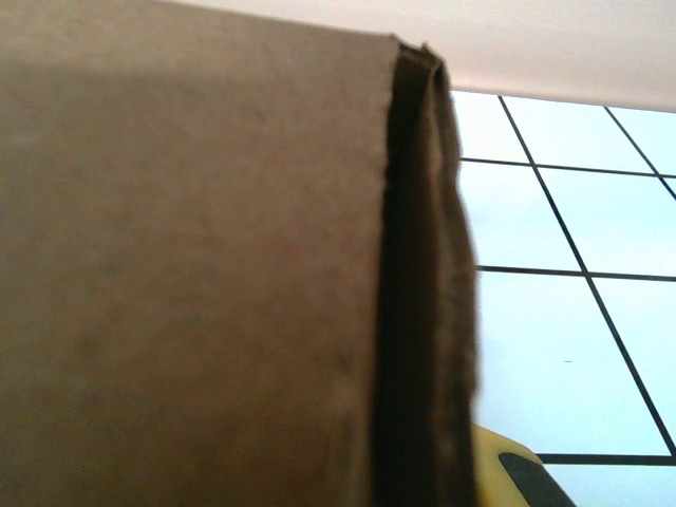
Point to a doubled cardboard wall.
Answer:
(424, 263)

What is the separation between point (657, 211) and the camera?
0.932 ft

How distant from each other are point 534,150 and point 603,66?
150 millimetres

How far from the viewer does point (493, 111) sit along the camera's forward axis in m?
0.34

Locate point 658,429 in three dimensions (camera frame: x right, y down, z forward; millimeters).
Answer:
(143, 77, 185)

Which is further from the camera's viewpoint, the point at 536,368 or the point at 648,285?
the point at 648,285

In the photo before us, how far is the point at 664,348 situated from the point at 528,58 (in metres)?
0.28

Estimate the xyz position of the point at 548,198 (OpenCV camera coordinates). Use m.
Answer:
(0.143, -0.041, 0.281)

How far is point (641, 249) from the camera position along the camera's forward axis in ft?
0.84

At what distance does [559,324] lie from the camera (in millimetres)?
215

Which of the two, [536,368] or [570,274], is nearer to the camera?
[536,368]

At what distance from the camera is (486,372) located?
0.19 meters

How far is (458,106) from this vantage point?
345 mm

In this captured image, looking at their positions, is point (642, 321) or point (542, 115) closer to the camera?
point (642, 321)

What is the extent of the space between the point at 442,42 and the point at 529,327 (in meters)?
0.27

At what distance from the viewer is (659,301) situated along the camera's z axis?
232 mm

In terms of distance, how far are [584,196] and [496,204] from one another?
6.9 cm

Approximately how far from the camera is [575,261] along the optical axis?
246mm
